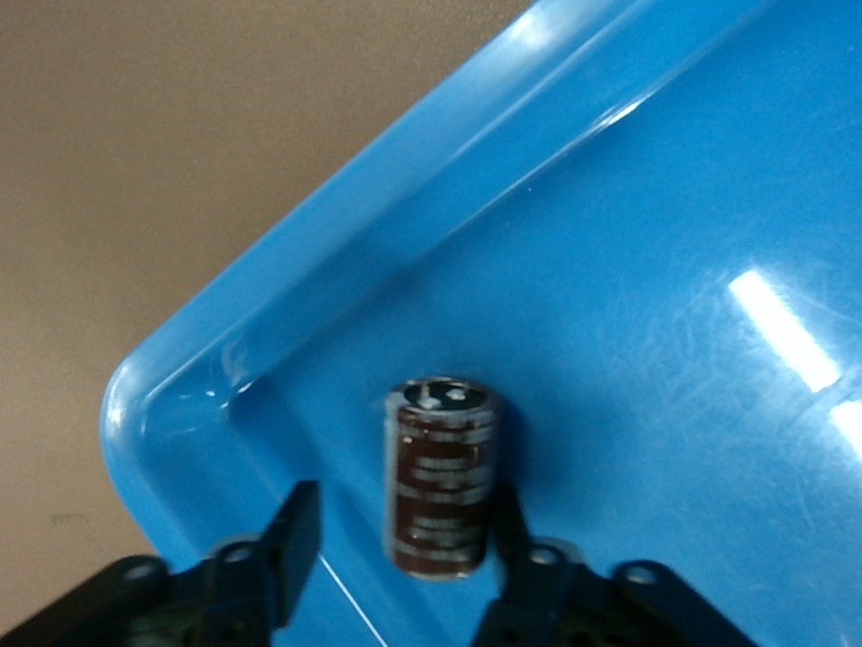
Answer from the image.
Q1. Range to the blue tray? Answer in a sentence.
A1. From where the picture was taken, the blue tray is about 4.6 in away.

Q2. Please, the length of the dark brown capacitor? Answer in a sentence.
A2. The real-world length of the dark brown capacitor comes to approximately 2.0 in.

Q3. camera to the dark brown capacitor distance pls
Answer in a sentence.
A3. From the look of it, the dark brown capacitor is 4.9 in from the camera.

Q4. How wide is the dark brown capacitor, for grasping purposes? Answer in a sentence.
A4. The true width of the dark brown capacitor is 1.1 in.

